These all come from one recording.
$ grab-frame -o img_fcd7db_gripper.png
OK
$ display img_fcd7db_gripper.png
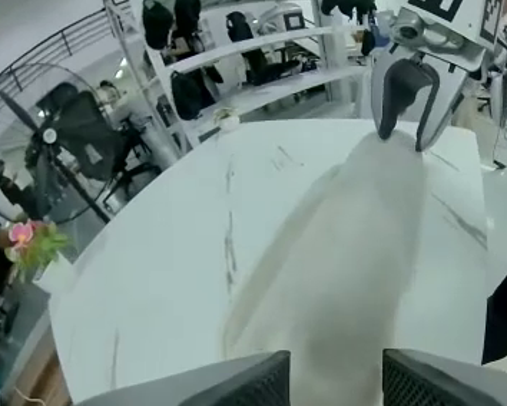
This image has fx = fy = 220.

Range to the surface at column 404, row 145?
21.9 centimeters

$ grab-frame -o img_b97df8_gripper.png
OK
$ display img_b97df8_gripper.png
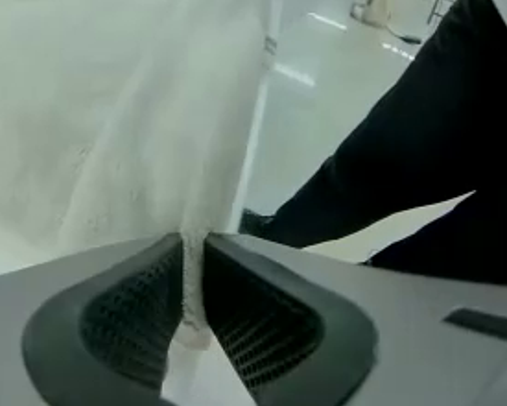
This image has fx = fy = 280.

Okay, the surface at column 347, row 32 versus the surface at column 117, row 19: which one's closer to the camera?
the surface at column 117, row 19

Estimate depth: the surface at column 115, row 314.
7.3 centimeters

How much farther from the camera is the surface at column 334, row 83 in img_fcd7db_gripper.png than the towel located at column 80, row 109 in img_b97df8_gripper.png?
222.2 centimeters

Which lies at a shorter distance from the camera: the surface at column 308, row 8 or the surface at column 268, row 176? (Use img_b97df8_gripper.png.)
the surface at column 268, row 176

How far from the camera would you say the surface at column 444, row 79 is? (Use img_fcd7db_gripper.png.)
15.3 centimeters

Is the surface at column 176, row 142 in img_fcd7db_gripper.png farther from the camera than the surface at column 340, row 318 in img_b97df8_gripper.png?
yes

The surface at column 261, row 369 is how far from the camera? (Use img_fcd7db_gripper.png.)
8.1 centimeters

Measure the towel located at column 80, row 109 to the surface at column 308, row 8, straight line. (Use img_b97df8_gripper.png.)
196.0 centimeters

